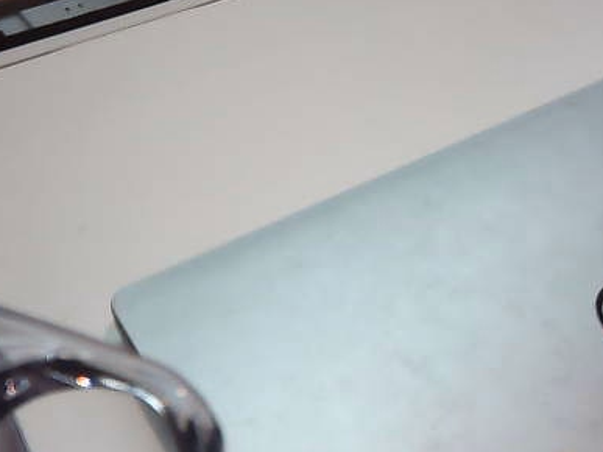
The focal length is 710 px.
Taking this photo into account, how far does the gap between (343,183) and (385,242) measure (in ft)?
0.207

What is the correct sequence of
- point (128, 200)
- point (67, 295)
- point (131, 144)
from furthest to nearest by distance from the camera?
1. point (131, 144)
2. point (128, 200)
3. point (67, 295)

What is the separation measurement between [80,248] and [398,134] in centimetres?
16.4

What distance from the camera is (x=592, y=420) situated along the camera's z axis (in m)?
0.222

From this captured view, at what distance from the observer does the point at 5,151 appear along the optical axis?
0.343 meters

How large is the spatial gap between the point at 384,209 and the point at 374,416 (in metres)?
0.096

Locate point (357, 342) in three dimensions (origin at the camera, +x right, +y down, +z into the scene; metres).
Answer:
(0.019, 0.040, 0.241)

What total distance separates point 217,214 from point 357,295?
3.46 inches

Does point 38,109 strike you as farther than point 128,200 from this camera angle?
Yes

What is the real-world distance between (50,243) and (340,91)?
174mm

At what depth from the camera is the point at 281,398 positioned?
0.224m

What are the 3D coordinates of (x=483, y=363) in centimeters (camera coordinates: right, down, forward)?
(6.1, 4.6, 23.6)

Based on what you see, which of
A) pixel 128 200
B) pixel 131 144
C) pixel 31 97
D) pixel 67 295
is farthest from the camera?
pixel 31 97

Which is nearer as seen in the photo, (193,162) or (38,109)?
(193,162)

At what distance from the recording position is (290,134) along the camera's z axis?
1.172ft

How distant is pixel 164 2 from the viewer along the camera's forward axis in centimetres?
45.3

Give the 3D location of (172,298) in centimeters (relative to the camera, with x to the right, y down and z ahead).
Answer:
(-4.7, 2.6, 25.2)

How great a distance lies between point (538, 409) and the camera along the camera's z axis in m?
0.224

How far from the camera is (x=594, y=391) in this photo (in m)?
0.229

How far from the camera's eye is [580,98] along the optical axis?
13.72 inches

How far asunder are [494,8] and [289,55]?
14.0cm

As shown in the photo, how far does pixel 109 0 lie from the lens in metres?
0.454

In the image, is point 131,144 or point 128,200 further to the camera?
point 131,144
